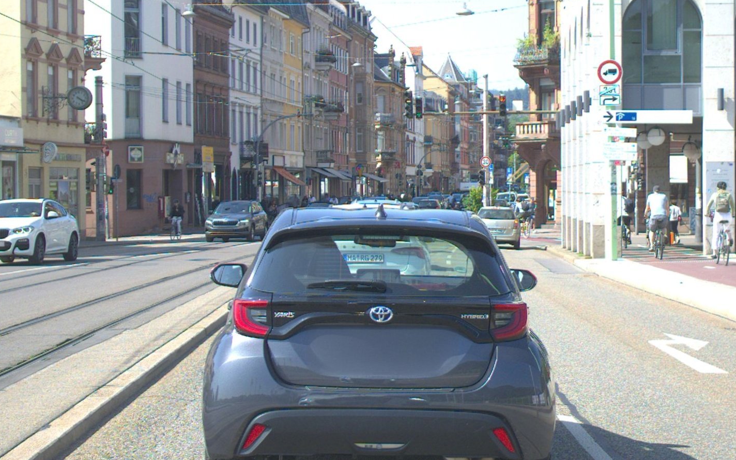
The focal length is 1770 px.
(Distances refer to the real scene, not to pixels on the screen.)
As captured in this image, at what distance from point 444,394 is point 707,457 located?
305 cm

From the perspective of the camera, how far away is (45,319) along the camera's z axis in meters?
21.9

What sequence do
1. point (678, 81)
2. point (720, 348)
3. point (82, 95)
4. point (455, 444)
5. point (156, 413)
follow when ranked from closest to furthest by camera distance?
point (455, 444), point (156, 413), point (720, 348), point (678, 81), point (82, 95)

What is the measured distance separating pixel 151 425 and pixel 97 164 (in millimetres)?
63443

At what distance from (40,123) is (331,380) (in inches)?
2367

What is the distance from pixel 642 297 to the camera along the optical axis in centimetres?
2812

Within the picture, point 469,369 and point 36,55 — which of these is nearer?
point 469,369

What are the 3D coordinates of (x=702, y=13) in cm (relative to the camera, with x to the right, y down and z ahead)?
(854, -549, 4504)

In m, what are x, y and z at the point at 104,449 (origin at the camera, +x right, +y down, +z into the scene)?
(-1.58, 1.31, 10.64)

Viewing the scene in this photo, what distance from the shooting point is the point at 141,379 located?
552 inches

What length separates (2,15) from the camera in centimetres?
6694

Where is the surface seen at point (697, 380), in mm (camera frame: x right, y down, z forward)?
(2878, 1303, 15430)

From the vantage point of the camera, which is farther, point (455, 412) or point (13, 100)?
point (13, 100)

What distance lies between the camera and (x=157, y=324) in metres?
20.4

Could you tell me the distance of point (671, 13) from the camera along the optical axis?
4517 cm

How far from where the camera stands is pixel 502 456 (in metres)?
8.30

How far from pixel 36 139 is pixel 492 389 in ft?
189

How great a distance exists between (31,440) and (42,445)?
1.18 ft

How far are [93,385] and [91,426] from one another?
270 centimetres

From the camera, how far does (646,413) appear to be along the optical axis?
13037mm

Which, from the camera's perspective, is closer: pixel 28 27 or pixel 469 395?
pixel 469 395

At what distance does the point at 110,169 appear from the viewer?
78669 mm

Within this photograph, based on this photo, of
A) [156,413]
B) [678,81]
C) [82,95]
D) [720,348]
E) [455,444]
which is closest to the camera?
[455,444]
